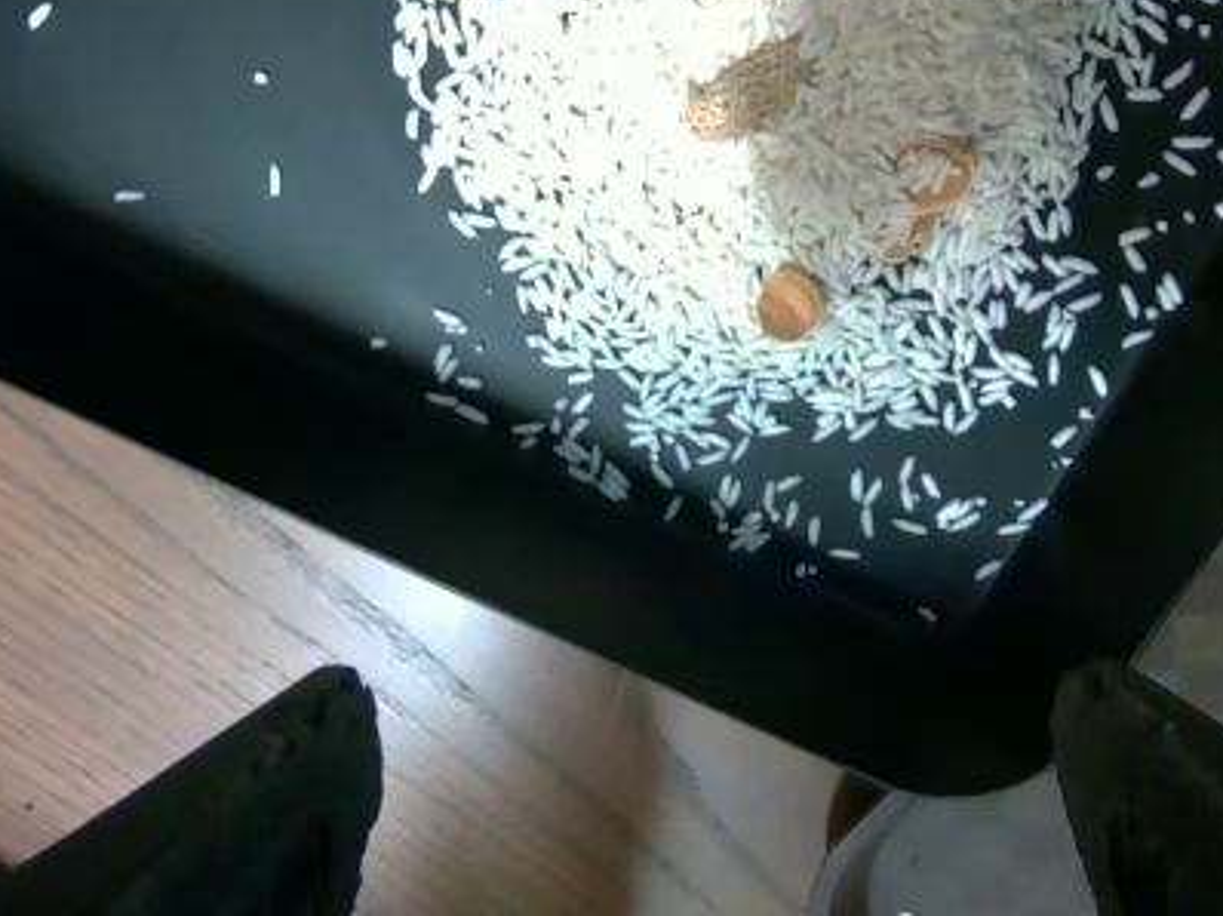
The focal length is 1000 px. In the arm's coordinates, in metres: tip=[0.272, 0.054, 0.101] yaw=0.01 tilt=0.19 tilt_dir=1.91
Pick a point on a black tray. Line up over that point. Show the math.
Black tray: at (84, 59)
Spot straight below the gripper: (739, 386)
Error right in the picture ≈ -0.128 m
Error up in the picture ≈ 0.062 m
Picture right, in the arm's axes = (cos(yaw), sin(yaw)) = (cos(0.01), sin(0.01)) = (1.000, 0.010)
Picture up, in the arm's axes = (-sin(yaw), cos(yaw)) = (-0.010, 1.000)
Move = error right × picture right + error up × picture up = -0.128 × (1.000, 0.010) + 0.062 × (-0.010, 1.000) = (-0.129, 0.061) m
Target = tip + move = (0.272, 0.054) + (-0.129, 0.061) = (0.143, 0.115) m
Distance to move = √((-0.129)² + 0.061²) = 0.143 m
Lined up already (within 0.02 m)? 0.143 ≥ 0.02, so no
